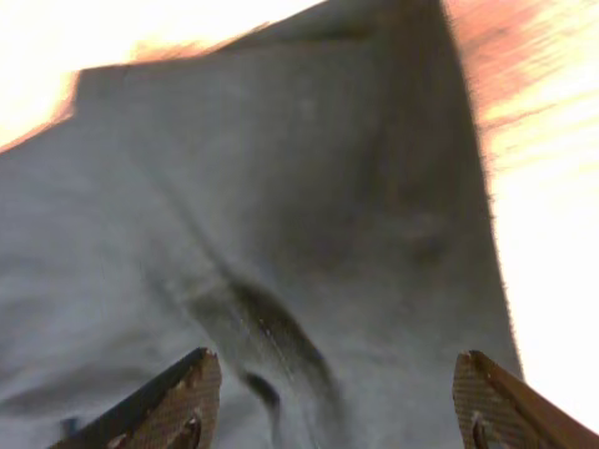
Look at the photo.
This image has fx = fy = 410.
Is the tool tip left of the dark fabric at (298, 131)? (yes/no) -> no
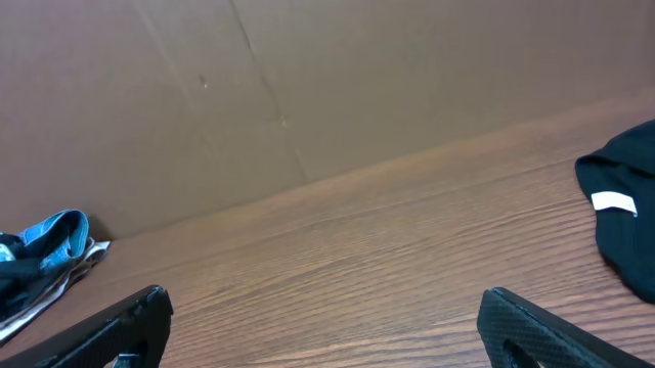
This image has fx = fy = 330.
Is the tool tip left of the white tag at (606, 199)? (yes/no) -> yes
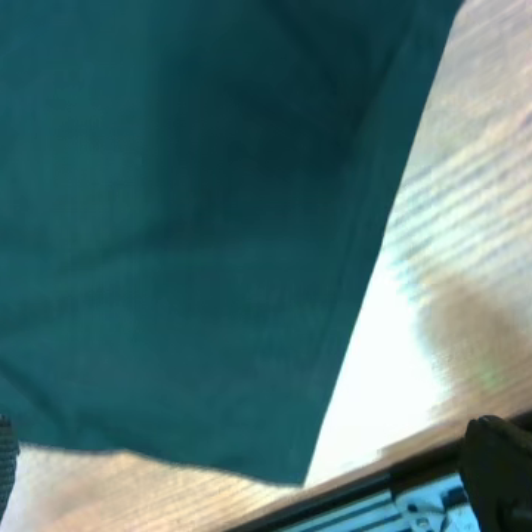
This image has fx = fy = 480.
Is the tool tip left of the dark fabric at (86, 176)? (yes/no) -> no
